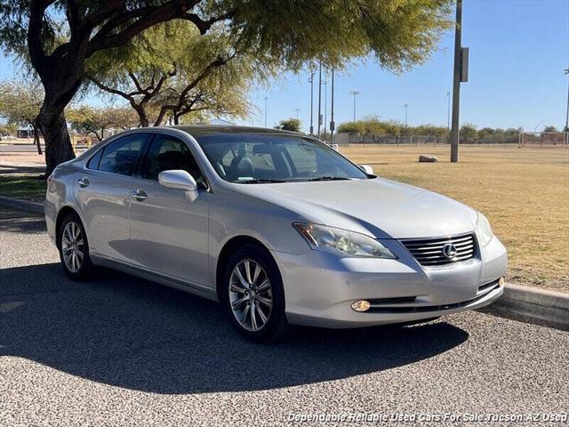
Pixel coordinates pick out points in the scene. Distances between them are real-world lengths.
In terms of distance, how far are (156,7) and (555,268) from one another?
12588mm

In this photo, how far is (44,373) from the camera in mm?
4340

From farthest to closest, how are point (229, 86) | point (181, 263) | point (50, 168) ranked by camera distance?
point (229, 86)
point (50, 168)
point (181, 263)

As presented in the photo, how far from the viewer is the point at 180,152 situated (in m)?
5.82

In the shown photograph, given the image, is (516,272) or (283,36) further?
(283,36)

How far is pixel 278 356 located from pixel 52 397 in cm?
156

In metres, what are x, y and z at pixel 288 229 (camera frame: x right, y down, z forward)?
(0.03, 0.12, 4.57)

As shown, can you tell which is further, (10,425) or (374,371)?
(374,371)

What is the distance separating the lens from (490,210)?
39.1 ft

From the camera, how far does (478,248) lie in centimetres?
484

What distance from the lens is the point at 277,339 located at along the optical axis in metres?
4.80

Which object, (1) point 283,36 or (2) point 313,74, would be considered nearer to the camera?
(1) point 283,36

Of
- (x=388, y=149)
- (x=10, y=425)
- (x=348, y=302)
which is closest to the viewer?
(x=10, y=425)

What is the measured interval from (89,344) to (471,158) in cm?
3763

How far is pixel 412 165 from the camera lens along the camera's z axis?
2997 cm

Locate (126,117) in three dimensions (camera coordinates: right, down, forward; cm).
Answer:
(-1756, -1063, 7175)

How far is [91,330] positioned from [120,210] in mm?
1327

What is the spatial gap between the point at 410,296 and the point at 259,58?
14.5 meters

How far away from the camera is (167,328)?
5.36 meters

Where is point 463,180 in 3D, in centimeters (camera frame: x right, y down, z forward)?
(556, -103, 2000)

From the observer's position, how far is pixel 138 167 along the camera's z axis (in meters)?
6.20

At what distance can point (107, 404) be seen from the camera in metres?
3.83

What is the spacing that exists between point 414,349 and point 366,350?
0.37 m
